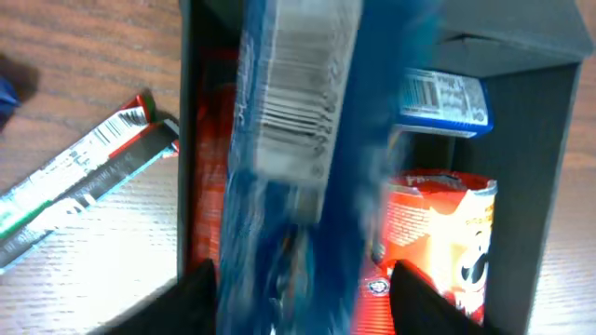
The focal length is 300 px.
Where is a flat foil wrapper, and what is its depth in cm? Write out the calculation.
Location: (85, 177)
Edges: (59, 155), (92, 204)
Size in the image = sqrt((92 - 59)^2 + (204 - 155)^2) = 59 px
True size ≈ 2.9 cm
Depth = focal length * true size / size in the image = 300 * 2.9 / 59 = 14.7 cm
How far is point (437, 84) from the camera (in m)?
0.193
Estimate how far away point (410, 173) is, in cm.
20.8
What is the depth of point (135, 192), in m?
0.178
